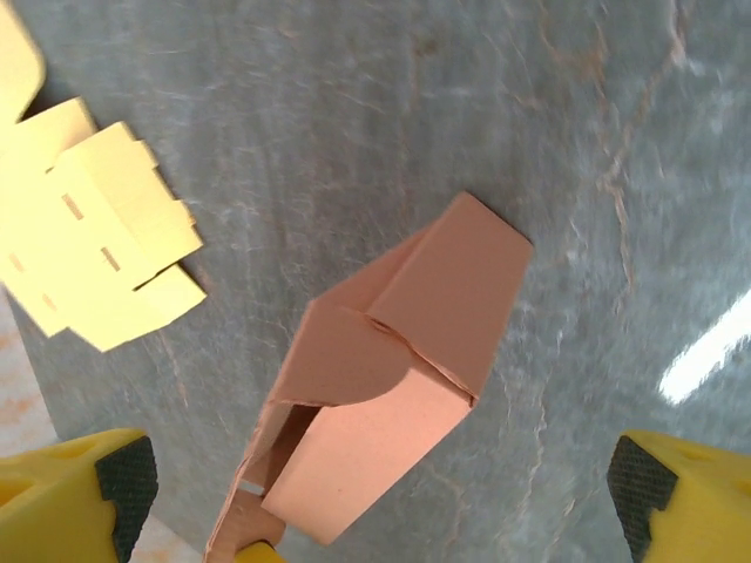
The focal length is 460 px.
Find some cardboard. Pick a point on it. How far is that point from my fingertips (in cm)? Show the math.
Where the fingertips would meet: pixel (382, 450), depth ≈ 9.3 cm
Cardboard: pixel (387, 364), depth ≈ 12.6 cm
Ahead = object depth - fingertip depth = 12.6 - 9.3 = 3.3 cm
Right of the fingertips ≈ 0.2 cm
Down from the fingertips ≈ -1.2 cm
Distance = √(ahead² + right² + down²) = √(3.3² + 0.2² + (-1.2)²) = 3.5 cm
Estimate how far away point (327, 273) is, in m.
0.281
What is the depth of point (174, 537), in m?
0.703
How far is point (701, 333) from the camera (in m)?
0.191
